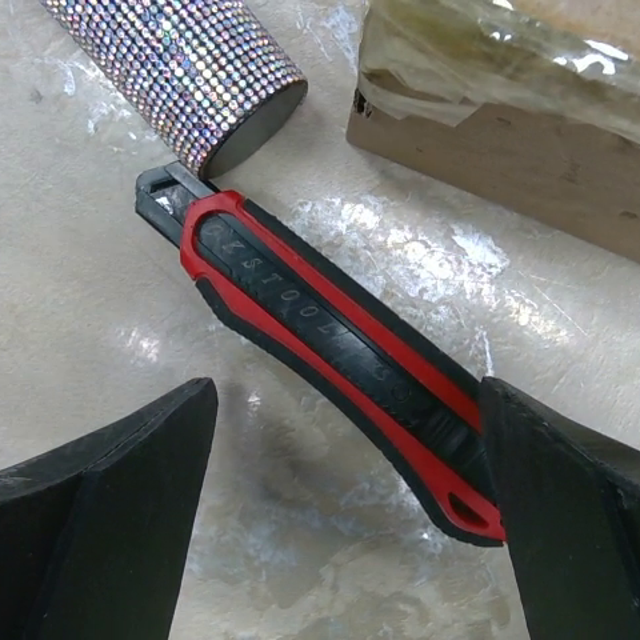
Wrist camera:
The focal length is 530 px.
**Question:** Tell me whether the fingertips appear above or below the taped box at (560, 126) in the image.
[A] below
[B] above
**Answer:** [A]

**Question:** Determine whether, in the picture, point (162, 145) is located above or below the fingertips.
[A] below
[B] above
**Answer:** [B]

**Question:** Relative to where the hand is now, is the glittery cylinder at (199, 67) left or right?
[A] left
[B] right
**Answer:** [A]

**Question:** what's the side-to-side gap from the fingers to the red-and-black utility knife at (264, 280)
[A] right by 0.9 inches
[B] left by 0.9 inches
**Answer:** [B]

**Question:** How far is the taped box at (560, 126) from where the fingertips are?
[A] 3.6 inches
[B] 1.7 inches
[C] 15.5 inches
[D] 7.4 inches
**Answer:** [A]

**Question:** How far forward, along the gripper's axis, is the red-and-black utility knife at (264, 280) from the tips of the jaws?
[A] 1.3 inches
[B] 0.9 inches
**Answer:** [B]

